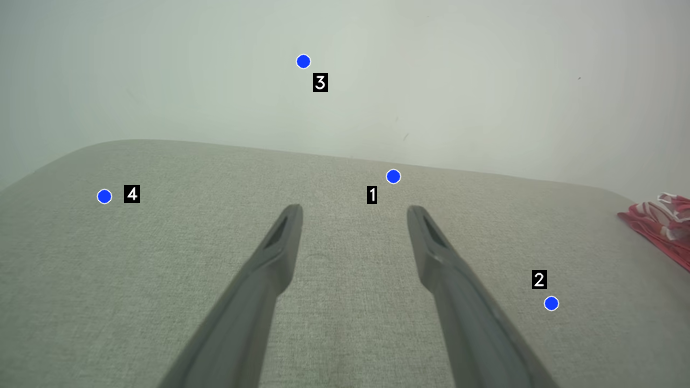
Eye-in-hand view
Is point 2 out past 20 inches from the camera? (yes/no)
No
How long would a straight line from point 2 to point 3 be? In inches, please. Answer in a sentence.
A straight line from point 2 to point 3 would be 21.5 inches long.
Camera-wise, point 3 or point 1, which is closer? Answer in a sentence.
Between point 3 and point 1, the one more in the foreground is point 1.
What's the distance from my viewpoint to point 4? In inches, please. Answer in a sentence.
The range from the camera to point 4 is 10.3 inches.
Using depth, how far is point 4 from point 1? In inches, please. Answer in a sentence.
The direct distance between point 4 and point 1 works out to 13.9 inches.
